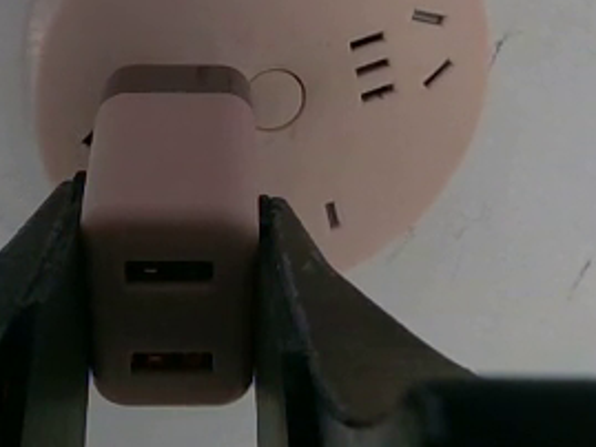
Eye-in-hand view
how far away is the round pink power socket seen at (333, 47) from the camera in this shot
Estimated at 16.9 cm.
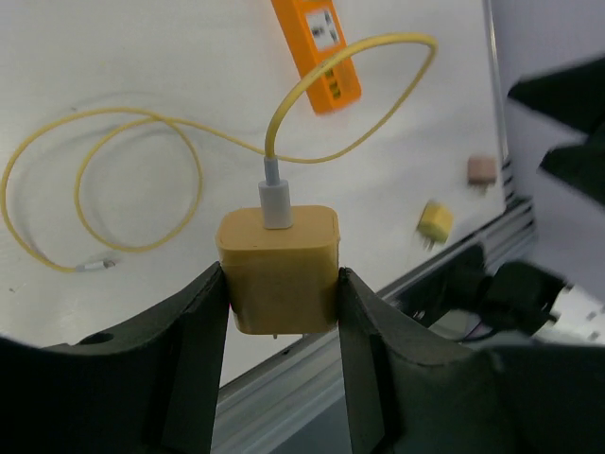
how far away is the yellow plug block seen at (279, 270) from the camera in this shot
Estimated at 12.4 cm.
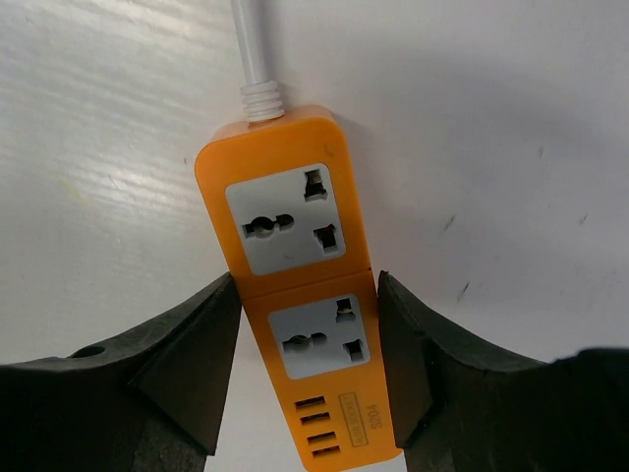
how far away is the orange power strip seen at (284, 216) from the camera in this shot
Estimated at 12.7 cm.
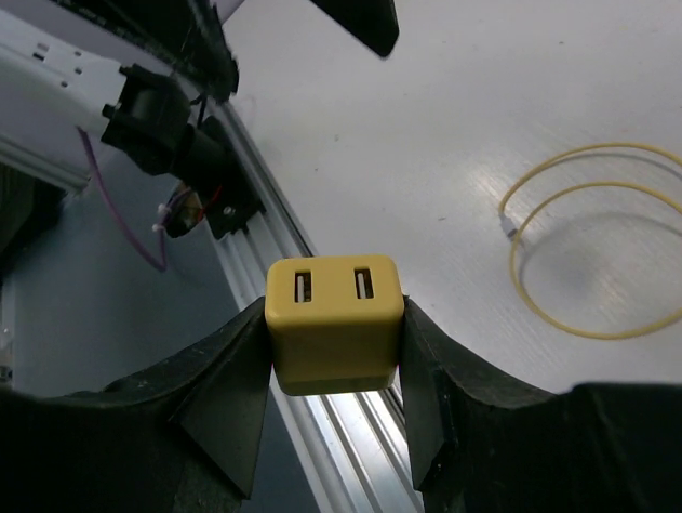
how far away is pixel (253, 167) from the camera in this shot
Estimated at 51.0 cm.
